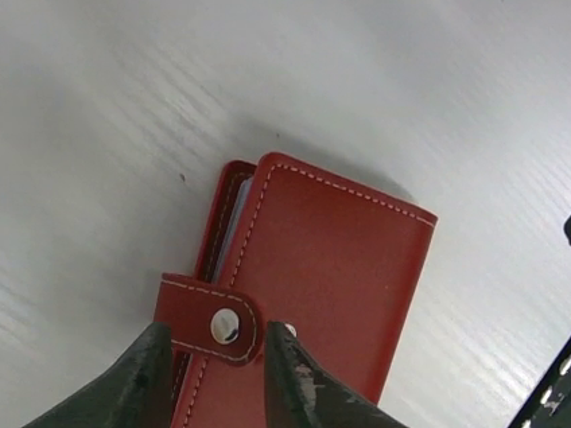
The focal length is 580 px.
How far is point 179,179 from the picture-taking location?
0.187m

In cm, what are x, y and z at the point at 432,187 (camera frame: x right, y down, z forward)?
(5.3, -0.9, 22.3)

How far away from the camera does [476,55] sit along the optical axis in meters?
0.225

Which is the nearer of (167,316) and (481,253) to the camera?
(167,316)

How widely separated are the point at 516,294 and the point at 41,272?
0.182 meters

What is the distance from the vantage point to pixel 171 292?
0.172m

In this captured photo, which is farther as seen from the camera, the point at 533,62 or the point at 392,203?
the point at 533,62

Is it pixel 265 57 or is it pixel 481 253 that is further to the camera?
pixel 481 253

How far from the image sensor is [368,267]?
19.1cm

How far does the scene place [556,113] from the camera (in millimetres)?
241

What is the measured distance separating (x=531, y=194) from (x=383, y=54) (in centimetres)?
8.4

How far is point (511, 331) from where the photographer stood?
0.242m

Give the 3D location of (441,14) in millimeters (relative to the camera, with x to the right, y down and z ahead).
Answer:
(54, -70, 218)

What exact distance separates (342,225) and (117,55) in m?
0.087

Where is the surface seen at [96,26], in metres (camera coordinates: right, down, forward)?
(-0.057, -0.056, 0.174)

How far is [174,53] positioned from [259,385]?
10.7 cm

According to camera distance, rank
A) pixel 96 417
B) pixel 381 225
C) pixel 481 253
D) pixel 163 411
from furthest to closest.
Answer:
pixel 481 253 > pixel 381 225 > pixel 163 411 > pixel 96 417

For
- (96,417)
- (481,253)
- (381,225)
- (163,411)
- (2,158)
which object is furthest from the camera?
(481,253)

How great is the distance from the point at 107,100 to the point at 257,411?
0.352ft

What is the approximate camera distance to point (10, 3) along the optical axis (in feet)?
0.540

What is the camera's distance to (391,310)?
0.649ft

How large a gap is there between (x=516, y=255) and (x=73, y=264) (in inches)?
6.67

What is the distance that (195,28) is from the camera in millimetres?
186
